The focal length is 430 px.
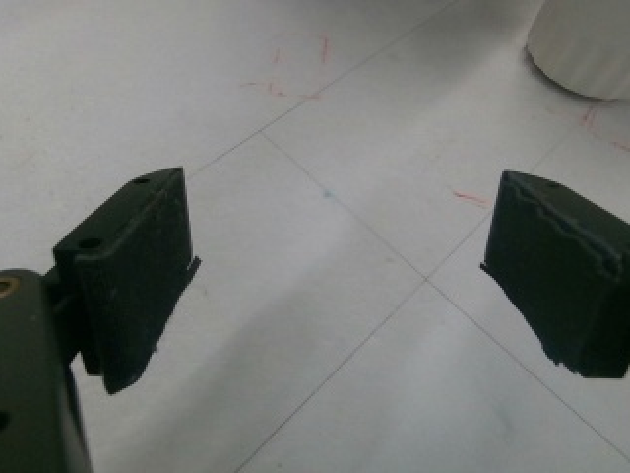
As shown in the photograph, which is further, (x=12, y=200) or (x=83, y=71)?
(x=83, y=71)

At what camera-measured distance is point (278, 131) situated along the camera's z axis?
0.184 metres

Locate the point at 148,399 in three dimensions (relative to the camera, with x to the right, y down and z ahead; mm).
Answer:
(-51, 50, 130)

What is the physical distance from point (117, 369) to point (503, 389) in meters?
0.117

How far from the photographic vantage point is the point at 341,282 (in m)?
0.153

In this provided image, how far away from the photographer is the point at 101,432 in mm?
124

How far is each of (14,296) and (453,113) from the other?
18.1cm

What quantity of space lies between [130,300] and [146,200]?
22 millimetres

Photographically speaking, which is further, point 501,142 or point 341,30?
point 341,30

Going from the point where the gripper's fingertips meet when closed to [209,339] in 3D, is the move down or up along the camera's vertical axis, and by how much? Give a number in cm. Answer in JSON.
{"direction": "down", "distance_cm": 3.8}

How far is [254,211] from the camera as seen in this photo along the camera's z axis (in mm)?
164

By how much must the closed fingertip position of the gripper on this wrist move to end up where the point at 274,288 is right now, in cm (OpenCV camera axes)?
(-1.8, 2.3, 4.2)

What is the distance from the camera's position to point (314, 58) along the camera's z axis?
0.206m

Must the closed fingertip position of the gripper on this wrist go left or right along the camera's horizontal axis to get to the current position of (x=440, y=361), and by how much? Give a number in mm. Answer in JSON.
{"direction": "right", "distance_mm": 37}

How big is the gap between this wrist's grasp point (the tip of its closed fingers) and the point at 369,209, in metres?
0.063

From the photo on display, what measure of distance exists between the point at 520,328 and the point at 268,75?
0.493 ft

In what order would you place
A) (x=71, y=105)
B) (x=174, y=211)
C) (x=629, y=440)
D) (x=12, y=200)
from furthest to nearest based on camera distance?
(x=71, y=105), (x=12, y=200), (x=629, y=440), (x=174, y=211)

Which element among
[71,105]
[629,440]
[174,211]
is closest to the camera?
[174,211]

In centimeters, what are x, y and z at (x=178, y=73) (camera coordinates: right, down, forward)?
(-6.3, -7.5, 19.6)

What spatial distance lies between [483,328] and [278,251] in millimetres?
76

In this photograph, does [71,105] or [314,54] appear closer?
[71,105]

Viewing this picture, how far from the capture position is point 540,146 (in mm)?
188

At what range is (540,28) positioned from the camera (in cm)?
19.6

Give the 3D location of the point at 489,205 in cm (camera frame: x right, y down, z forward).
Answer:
(7.0, -1.2, 17.2)

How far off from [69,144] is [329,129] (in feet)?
0.354

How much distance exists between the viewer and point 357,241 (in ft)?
0.527

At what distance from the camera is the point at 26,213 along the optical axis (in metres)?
0.157
